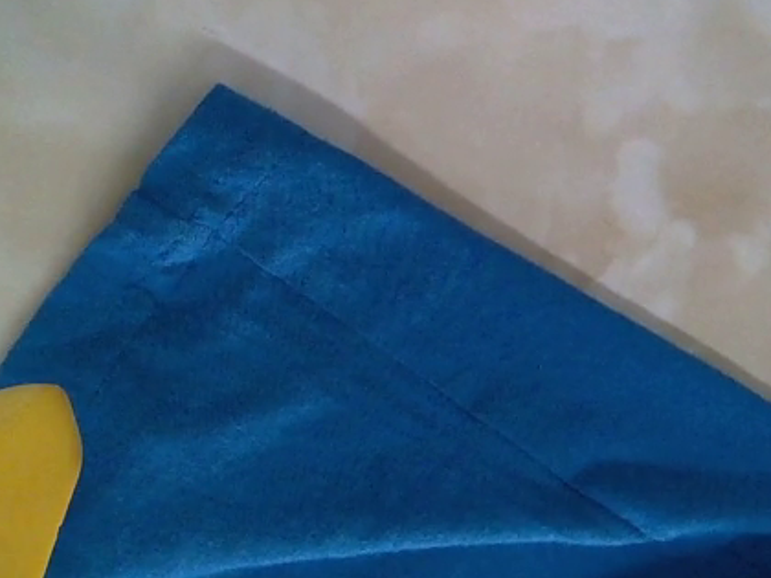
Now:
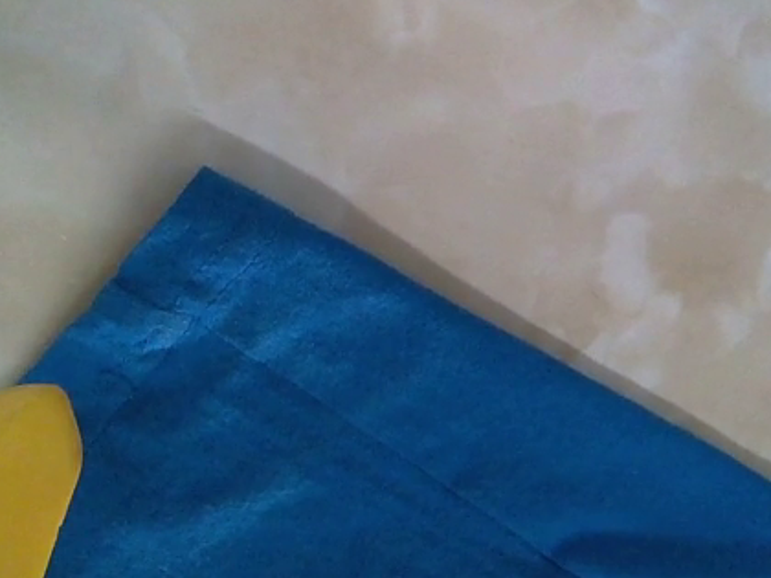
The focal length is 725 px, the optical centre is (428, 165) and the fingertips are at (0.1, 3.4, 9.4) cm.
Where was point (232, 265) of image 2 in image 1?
[248, 177]
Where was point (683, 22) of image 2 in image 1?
out of view
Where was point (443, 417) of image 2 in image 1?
[460, 339]
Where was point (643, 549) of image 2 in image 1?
[664, 478]
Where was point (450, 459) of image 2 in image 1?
[469, 382]
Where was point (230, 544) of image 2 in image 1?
[253, 457]
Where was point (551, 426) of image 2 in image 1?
[568, 352]
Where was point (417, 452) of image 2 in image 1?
[436, 373]
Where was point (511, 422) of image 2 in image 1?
[528, 347]
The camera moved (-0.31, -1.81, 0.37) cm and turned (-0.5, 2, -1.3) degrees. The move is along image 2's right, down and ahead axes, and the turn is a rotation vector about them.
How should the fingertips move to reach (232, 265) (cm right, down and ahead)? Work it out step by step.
In image 1: (248, 177)
Lens distortion: small
With the camera's turn undone = (248, 177) rotated by (0.5, -2, 1.3) degrees = (221, 166)
Disparity in y = 166 - 265 = -99 px
Pixels from centre = 166 - 165 = 1 px
Depth = (focal length * move down - pixels from centre * move ahead) / disparity = (725 * (-1.81) - 1 * 0.37) / (-99) = (-1312.25 - 0.37) / (-99) = -1312.62 / (-99) = 13.3 cm
Right of the camera = (x - centre x) * depth / focal length = (232 - 428) * 13.3 / 725 = -3.6 cm
Down from the camera = (y - centre y) * depth / focal length = (265 - 165) * 13.3 / 725 = 1.8 cm
Offset = (right, down, depth) - fingertips = (-3.6, 1.8, 13.3) - (0.1, 3.4, 9.4) = (-3.7, -1.6, 3.9) cm
Between the fingers? no
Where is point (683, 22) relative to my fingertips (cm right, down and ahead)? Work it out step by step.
In image 1: out of view, so can't triangulate
Estimated depth: about 16.3 cm
Right of the camera = (x - centre x) * depth / focal length = (683 - 428) * 16.3 / 725 = 5.7 cm
Down from the camera = (y - centre y) * depth / focal length = (22 - 165) * 16.3 / 725 = -3.2 cm
Offset = (right, down, depth) - fingertips = (5.7, -3.2, 16.3) - (0.1, 3.4, 9.4) = (5.6, -6.6, 6.9) cm
Between the fingers? no
